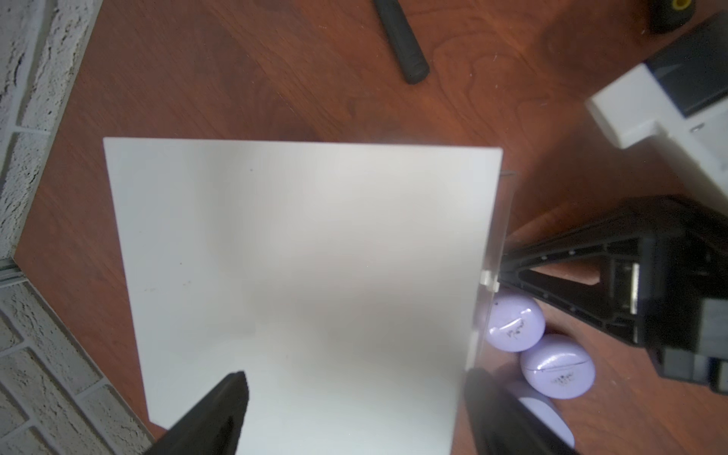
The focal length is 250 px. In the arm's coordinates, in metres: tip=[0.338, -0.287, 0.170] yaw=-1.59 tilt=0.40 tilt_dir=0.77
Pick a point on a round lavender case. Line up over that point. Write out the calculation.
Round lavender case: pixel (557, 365)
Spot straight below the gripper: (361, 370)
Error right in the picture ≈ 0.122 m
Error up in the picture ≈ -0.070 m
Picture right, in the arm's axes = (cos(yaw), sin(yaw)) = (cos(-1.59), sin(-1.59)) = (-0.019, -1.000)
Picture up, in the arm's axes = (-sin(yaw), cos(yaw)) = (1.000, -0.019)
Move = error right × picture right + error up × picture up = 0.122 × (-0.019, -1.000) + (-0.070) × (1.000, -0.019) = (-0.072, -0.121) m
Goal = tip + move = (0.338, -0.287) + (-0.072, -0.121) = (0.266, -0.408) m
Length of the move = √((-0.072)² + (-0.121)²) = 0.141 m
Already lined up (within 0.02 m)? 0.141 ≥ 0.02, so no
